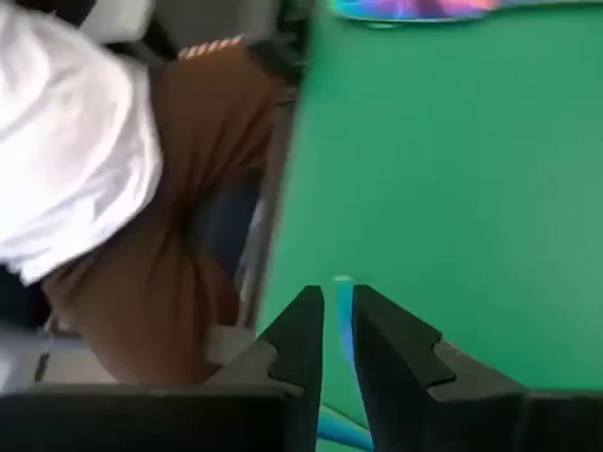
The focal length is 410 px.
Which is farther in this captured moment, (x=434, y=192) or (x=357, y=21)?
(x=357, y=21)

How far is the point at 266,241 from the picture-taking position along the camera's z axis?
0.878ft

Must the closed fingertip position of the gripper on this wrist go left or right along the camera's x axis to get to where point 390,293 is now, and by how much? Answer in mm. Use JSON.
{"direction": "right", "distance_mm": 38}

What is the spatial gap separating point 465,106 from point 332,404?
0.181 meters

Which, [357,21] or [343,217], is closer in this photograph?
[343,217]

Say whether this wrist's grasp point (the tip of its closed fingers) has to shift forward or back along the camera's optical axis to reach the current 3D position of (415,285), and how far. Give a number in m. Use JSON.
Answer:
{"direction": "forward", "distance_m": 0.107}

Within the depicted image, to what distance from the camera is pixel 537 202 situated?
0.198 meters

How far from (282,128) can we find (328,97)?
0.040 m

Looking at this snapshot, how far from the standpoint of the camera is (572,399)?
0.113ft

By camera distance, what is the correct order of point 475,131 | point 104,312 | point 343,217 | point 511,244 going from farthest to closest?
point 104,312 → point 343,217 → point 475,131 → point 511,244

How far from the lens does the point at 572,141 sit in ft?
0.648

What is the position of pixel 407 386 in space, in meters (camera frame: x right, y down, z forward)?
(0.017, 0.026, 0.065)

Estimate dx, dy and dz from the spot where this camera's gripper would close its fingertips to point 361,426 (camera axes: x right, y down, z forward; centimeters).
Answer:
(2.0, 8.3, 9.6)

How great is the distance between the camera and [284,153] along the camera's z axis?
0.937 feet

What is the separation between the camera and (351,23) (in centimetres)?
28.9

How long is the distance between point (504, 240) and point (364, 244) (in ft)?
0.240

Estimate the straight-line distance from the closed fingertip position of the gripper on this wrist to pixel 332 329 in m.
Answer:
0.125

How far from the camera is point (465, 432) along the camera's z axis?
0.047 metres

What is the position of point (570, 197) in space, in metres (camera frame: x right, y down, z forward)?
(0.127, -0.013, 0.191)

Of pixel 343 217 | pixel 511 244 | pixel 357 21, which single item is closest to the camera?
pixel 511 244

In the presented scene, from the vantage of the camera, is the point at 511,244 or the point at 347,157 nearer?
the point at 511,244

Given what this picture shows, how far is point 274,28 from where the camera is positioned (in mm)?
265

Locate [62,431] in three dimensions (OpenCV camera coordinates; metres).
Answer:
(-0.021, 0.018, 0.036)

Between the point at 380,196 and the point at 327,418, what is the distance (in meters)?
0.127

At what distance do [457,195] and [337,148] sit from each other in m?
0.084

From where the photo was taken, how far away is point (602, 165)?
0.619ft

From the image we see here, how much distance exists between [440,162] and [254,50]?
0.147 m
